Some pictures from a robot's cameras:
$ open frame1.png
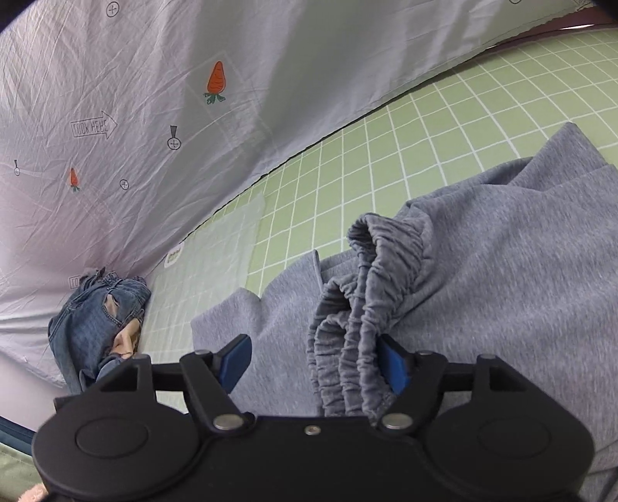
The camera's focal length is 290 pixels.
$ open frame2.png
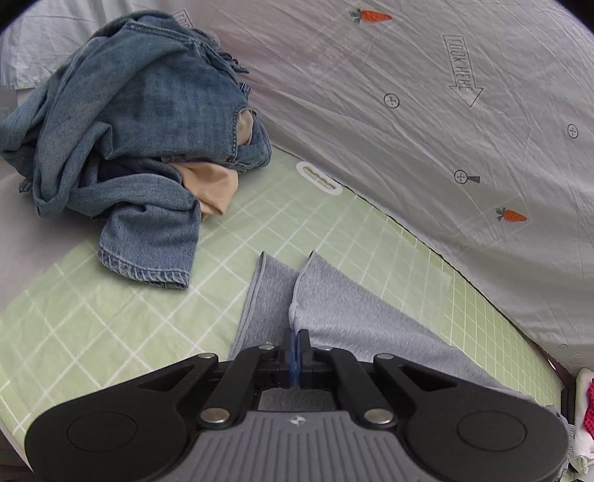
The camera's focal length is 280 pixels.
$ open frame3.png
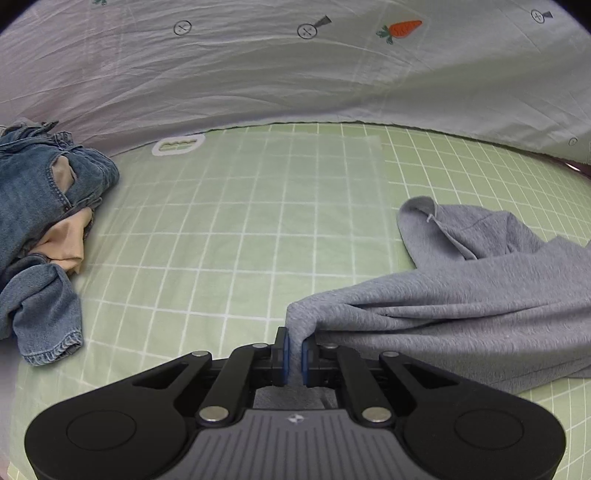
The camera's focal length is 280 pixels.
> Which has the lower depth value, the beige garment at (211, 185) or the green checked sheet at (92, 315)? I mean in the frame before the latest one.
The green checked sheet.
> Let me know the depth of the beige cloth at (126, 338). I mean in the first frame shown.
509 mm.
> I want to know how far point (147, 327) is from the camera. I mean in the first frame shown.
548 mm.
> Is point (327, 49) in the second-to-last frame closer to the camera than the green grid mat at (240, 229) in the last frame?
No.
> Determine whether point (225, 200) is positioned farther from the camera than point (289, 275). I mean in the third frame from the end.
Yes.
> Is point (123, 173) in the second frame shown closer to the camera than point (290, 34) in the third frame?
Yes.
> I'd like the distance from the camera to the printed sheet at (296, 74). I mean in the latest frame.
351 mm.
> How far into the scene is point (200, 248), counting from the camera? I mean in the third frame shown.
281 mm.
